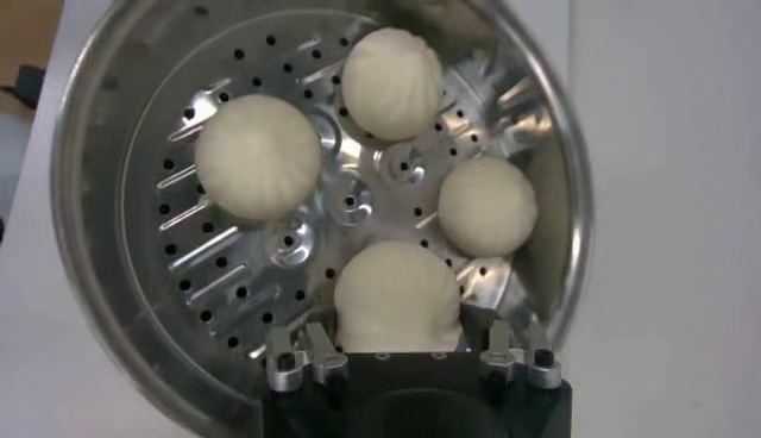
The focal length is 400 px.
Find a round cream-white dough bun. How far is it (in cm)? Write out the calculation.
Pixel: (392, 87)
Endpoints: (392, 29), (392, 139)
Apparent size = 139 − 29 = 110 px
True size ≈ 7.2 cm
Depth = focal length × true size ÷ apparent size = 400 × 7.2 ÷ 110 = 26.2 cm
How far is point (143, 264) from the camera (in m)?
0.227
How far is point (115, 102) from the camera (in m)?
0.204
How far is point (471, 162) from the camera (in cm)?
29.2
